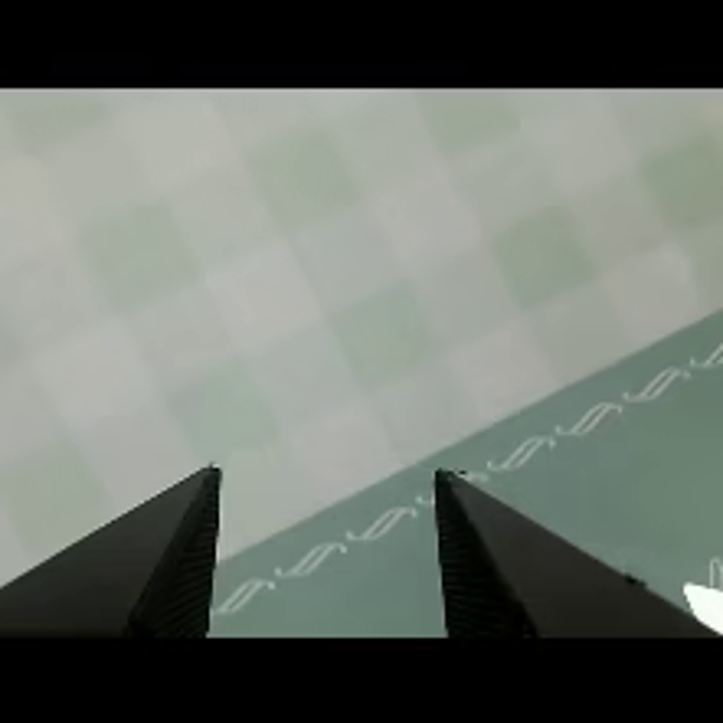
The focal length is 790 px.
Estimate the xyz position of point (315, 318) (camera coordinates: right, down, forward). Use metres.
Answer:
(-0.020, -0.018, 0.337)

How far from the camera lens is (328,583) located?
1.117 feet

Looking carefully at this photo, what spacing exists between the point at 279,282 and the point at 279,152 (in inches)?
2.19

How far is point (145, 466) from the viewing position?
0.328 m

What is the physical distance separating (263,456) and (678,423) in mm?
188

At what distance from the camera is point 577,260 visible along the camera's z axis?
0.353 m

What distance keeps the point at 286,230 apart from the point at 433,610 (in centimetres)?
17.8

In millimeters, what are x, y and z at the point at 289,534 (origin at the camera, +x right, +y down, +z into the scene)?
(-31, 75, 337)

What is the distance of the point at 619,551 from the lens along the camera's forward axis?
358 millimetres

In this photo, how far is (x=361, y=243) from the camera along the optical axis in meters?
0.340

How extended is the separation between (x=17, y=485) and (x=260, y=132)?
17.9 cm

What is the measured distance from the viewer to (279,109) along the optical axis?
0.336 metres

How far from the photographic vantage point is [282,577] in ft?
1.107

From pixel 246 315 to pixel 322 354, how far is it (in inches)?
1.42

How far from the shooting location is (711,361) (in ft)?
1.188

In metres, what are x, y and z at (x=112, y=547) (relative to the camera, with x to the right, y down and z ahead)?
(-0.028, 0.021, 0.087)

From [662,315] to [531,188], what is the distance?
0.083 meters

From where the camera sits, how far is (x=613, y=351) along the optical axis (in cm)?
35.6
